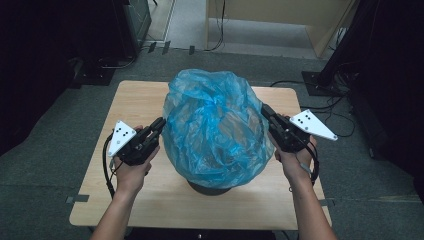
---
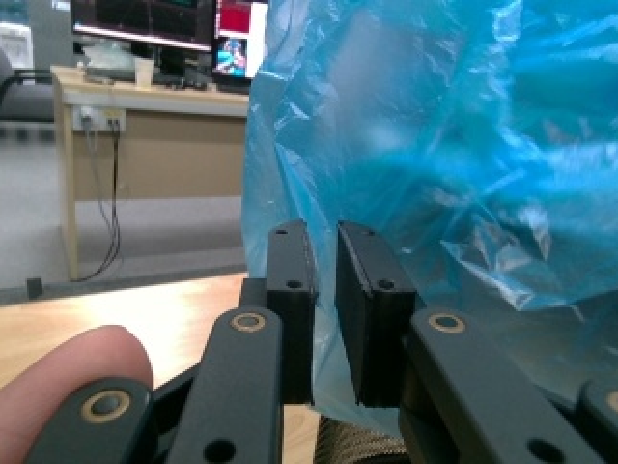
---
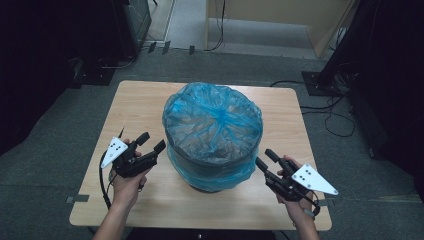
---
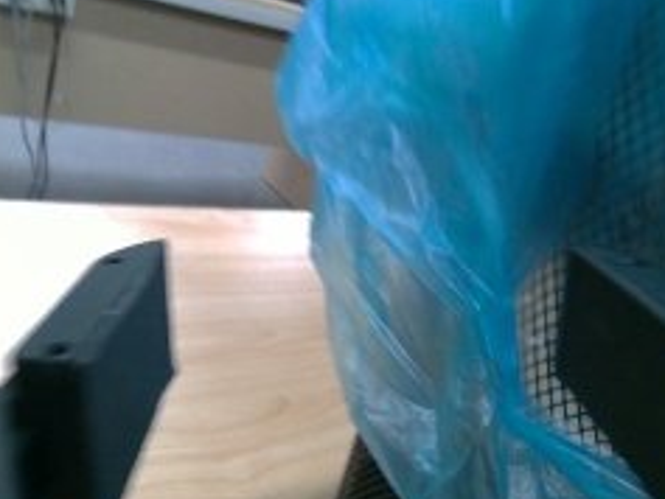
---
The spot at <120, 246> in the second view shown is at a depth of 1.9 meters.
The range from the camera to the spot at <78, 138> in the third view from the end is 1.4 meters.
